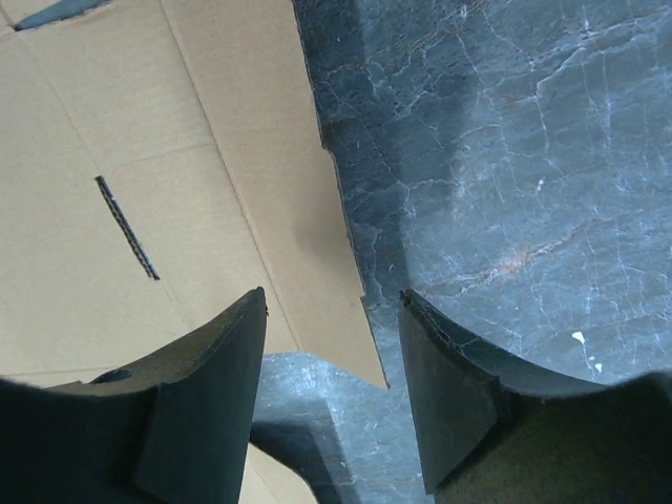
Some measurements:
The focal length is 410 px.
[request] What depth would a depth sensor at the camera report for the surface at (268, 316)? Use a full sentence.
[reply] The range from the camera to the surface at (268, 316) is 22.0 cm.
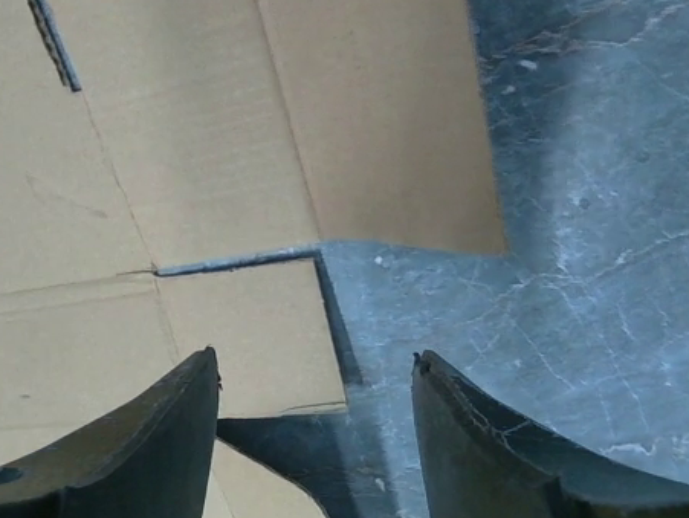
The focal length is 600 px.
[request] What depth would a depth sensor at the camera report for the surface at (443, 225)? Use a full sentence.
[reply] The range from the camera to the surface at (443, 225) is 17.3 cm.
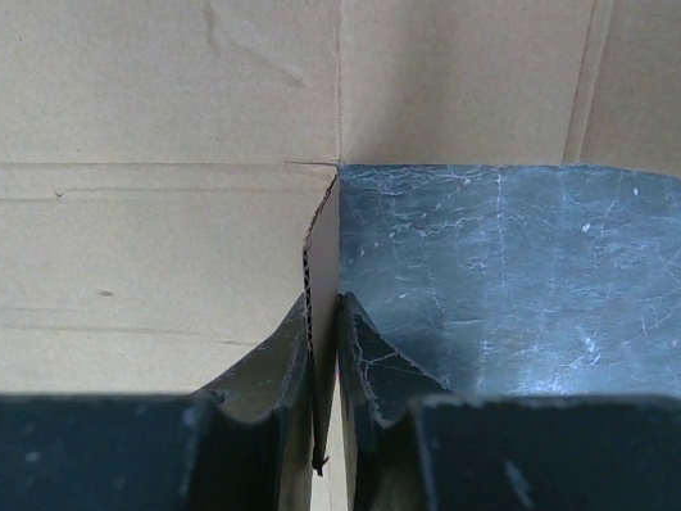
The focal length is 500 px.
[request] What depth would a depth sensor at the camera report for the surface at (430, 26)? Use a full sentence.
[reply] The range from the camera to the surface at (430, 26) is 12.4 cm.
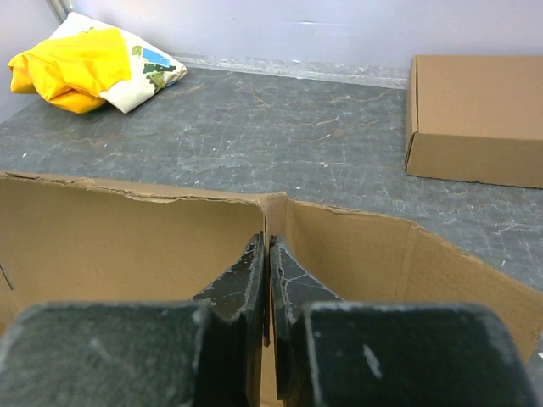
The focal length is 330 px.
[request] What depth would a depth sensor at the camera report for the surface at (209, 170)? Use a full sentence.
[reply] The range from the camera to the surface at (209, 170) is 45.8 cm.
